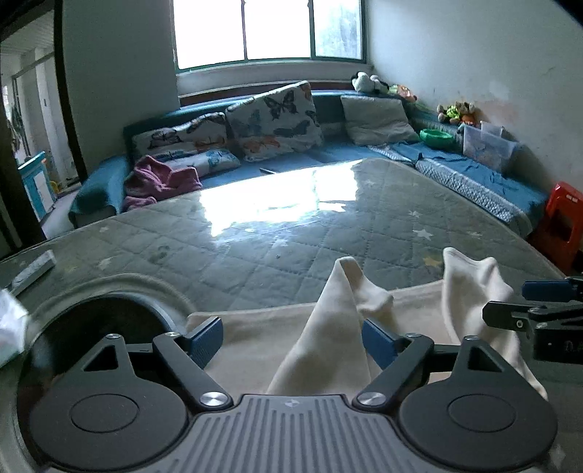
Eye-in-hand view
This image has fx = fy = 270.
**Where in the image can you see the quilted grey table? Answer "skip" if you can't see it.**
(291, 233)

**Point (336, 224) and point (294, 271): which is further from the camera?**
point (336, 224)

